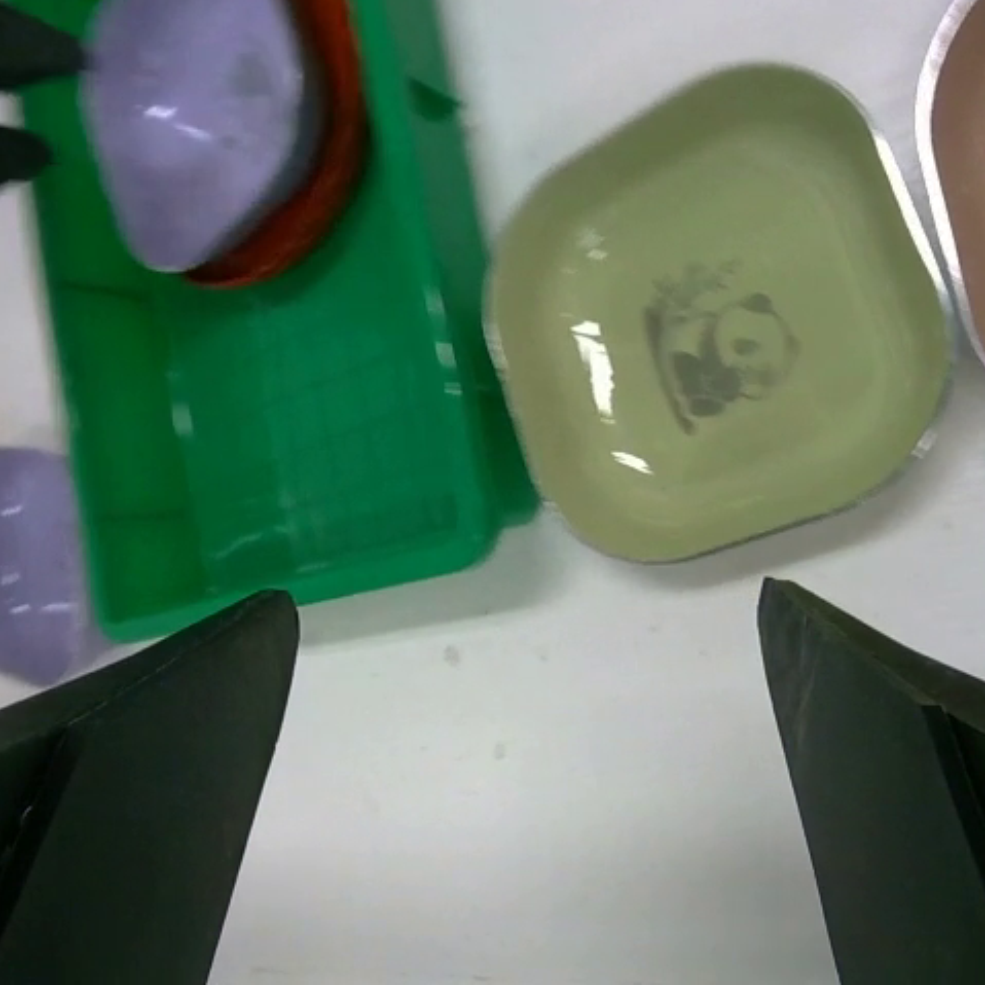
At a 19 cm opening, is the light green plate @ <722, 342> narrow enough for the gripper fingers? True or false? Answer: true
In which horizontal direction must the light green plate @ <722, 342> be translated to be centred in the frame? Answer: left
